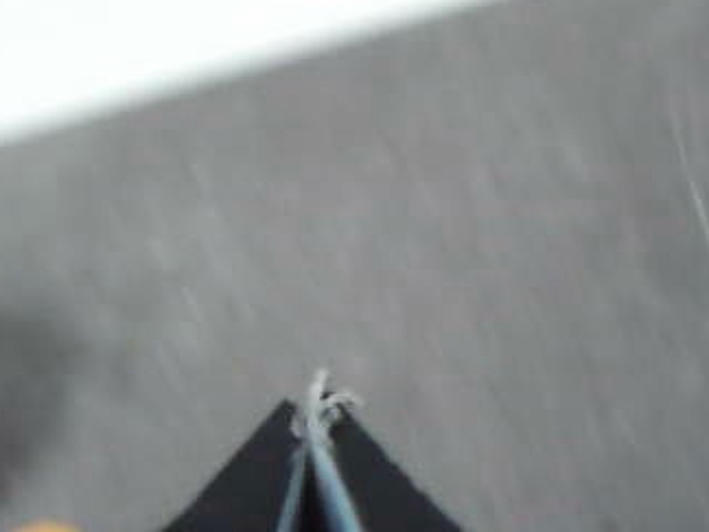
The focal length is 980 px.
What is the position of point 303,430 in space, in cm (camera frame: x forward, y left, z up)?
(11.8, 0.6, -1.9)

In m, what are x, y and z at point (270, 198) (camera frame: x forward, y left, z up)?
(0.565, 0.049, 0.039)

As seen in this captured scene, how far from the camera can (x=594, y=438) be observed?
1.120 ft

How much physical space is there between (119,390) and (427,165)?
0.692ft

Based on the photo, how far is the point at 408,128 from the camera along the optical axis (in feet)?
1.948

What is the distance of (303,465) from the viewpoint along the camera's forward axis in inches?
4.30

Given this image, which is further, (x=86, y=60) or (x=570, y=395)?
(x=86, y=60)

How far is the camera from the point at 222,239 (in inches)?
21.12

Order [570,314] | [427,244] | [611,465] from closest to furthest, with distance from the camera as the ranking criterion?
[611,465] < [570,314] < [427,244]

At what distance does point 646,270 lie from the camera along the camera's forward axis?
0.412 meters

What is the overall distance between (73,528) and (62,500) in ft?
0.062

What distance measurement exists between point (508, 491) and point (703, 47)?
1.145 feet

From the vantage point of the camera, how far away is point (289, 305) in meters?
0.463

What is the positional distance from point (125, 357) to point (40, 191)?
9.92 inches

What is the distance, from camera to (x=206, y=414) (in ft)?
1.342

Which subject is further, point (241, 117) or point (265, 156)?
point (241, 117)

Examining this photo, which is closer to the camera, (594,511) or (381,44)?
(594,511)

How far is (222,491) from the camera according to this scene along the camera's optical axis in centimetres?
10.1

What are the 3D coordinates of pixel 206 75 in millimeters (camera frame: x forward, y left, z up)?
(745, 113, 146)

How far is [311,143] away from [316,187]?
6.2cm

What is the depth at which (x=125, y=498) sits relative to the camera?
0.379 metres

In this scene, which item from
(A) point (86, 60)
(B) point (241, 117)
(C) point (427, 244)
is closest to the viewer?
(C) point (427, 244)

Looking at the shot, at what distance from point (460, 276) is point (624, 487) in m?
0.146
